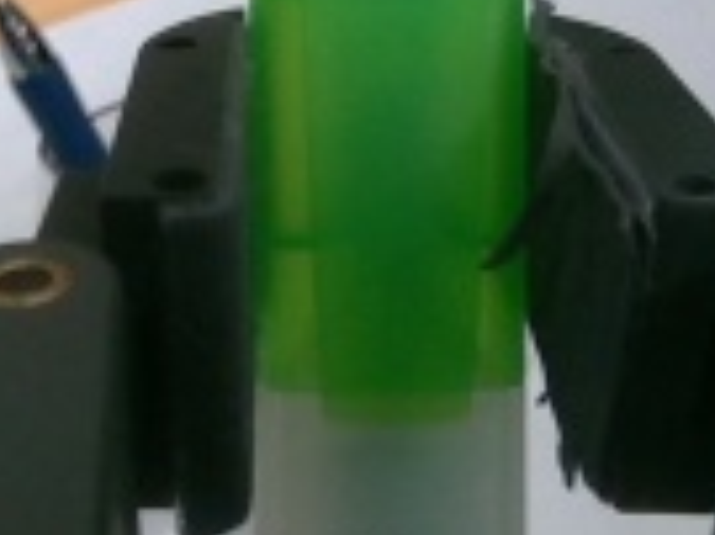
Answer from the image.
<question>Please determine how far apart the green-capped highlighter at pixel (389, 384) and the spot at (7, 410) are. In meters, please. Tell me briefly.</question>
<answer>Estimated: 0.044 m.</answer>
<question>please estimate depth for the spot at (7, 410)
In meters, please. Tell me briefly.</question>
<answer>That's 0.065 m.</answer>
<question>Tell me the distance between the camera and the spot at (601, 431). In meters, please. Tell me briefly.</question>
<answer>It's roughly 0.091 m from the lens.</answer>
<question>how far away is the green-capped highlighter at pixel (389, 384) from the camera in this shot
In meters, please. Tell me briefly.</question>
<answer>0.103 m from the camera.</answer>
